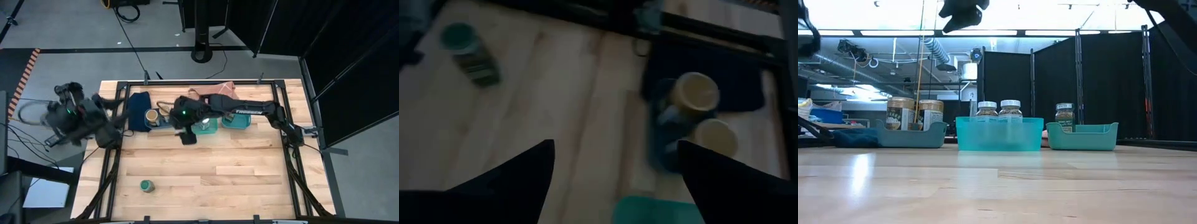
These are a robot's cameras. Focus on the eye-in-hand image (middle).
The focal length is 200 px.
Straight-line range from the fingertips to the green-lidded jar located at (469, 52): 10.7 in.
